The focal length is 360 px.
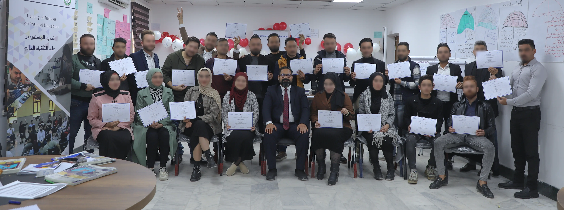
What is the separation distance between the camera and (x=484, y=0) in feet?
16.2

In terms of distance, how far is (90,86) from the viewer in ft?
13.1

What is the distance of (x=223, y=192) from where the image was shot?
3.63 m

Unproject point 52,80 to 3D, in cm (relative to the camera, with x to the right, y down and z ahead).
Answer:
(-234, -25, 370)

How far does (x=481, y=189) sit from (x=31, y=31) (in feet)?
15.5

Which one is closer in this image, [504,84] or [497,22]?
[504,84]

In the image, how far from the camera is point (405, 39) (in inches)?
317

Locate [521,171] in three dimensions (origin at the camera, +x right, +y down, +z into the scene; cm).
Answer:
(256, 71, 377)

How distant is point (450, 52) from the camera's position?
479 centimetres

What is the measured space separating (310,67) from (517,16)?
8.22ft

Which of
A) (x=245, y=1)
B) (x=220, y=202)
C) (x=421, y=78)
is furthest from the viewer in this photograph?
(x=245, y=1)

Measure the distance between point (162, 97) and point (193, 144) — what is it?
0.65 m

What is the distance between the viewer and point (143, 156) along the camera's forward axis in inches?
156

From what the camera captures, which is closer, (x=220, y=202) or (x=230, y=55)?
(x=220, y=202)

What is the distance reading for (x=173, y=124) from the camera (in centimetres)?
425

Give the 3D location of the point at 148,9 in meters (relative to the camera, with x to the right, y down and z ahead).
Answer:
(-3.15, -2.25, 8.51)

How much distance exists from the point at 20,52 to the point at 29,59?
10 centimetres

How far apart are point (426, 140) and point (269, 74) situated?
6.72 feet

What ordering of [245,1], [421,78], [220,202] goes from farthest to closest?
[245,1], [421,78], [220,202]

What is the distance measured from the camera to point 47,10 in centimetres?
359

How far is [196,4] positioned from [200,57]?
4562 millimetres

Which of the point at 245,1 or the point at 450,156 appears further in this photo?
the point at 245,1

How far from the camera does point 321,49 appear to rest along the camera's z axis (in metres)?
8.71
